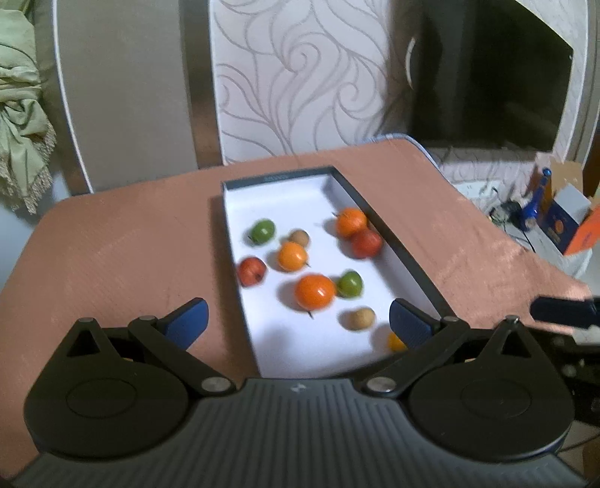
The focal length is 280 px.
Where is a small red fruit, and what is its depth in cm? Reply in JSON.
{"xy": [251, 270], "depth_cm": 27.8}
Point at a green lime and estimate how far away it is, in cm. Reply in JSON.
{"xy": [263, 231], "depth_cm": 33.1}
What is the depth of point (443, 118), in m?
0.617
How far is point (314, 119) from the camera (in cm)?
64.6
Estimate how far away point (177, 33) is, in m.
0.391
